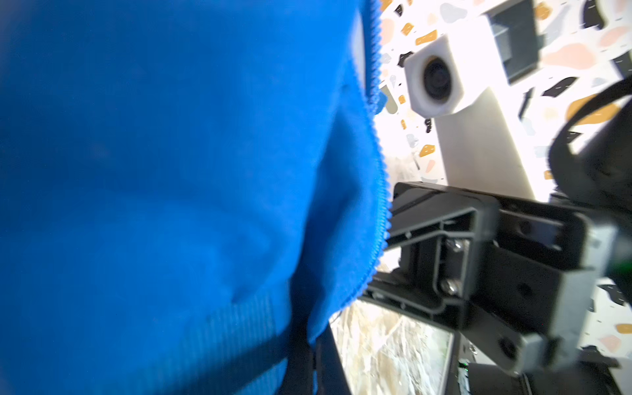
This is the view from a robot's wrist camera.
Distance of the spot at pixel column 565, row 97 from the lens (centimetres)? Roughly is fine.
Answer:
The spot at pixel column 565, row 97 sits about 45 cm away.
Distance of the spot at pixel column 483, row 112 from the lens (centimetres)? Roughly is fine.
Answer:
The spot at pixel column 483, row 112 sits about 11 cm away.
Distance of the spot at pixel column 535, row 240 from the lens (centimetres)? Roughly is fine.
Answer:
The spot at pixel column 535, row 240 sits about 9 cm away.
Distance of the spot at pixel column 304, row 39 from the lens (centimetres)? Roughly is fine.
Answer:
The spot at pixel column 304, row 39 sits about 4 cm away.
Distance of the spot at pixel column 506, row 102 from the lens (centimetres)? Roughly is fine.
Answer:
The spot at pixel column 506, row 102 sits about 10 cm away.
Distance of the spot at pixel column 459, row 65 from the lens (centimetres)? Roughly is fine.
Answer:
The spot at pixel column 459, row 65 sits about 9 cm away.
